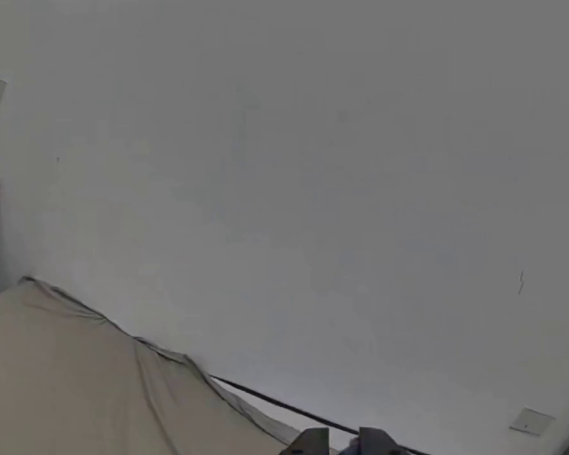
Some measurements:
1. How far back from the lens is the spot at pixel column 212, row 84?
Its depth is about 87.6 centimeters.
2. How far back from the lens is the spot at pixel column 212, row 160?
Its depth is about 90.8 centimeters.
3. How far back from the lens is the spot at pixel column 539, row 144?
Its depth is about 77.8 centimeters.
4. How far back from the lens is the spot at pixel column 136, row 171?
Its depth is about 94.1 centimeters.
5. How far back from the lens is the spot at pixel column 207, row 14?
Its depth is about 84.7 centimeters.
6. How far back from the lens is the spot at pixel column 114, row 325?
Its depth is about 102.0 centimeters.
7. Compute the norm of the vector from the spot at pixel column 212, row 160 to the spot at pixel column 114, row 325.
Just about 57.6 centimeters.
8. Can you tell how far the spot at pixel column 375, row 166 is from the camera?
The spot at pixel column 375, row 166 sits about 85.5 centimeters away.
